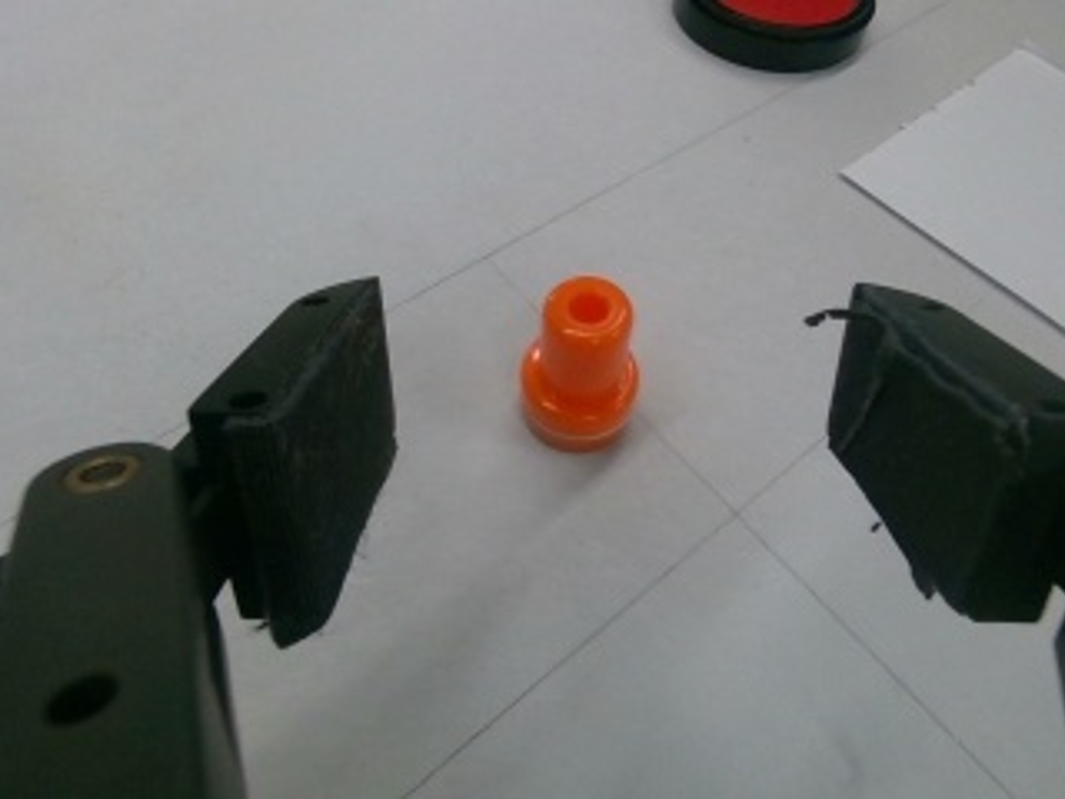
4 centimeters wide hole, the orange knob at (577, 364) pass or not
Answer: yes
